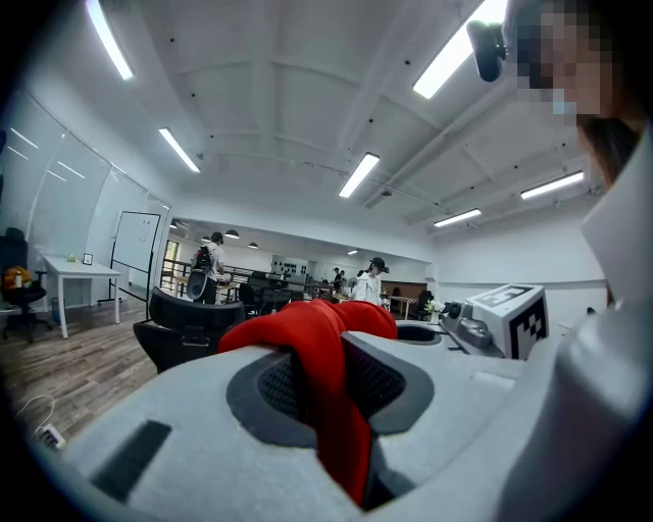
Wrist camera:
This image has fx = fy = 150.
Question: Which is further into the scene, the spot at pixel (361,210) or the spot at pixel (412,181)?
Answer: spot at pixel (361,210)

Question: Distance of the spot at pixel (421,127) from the lens? Give it in metres. Round it. Number only.
Answer: 1.9

Question: Can you see whether the spot at pixel (261,282) or the spot at pixel (290,226) is farther from the camera?
Answer: spot at pixel (290,226)

Question: Compared to the spot at pixel (437,162), how much farther from the lens is the spot at pixel (221,153)? Give it in metres. Round it. Number only.
Answer: 0.4

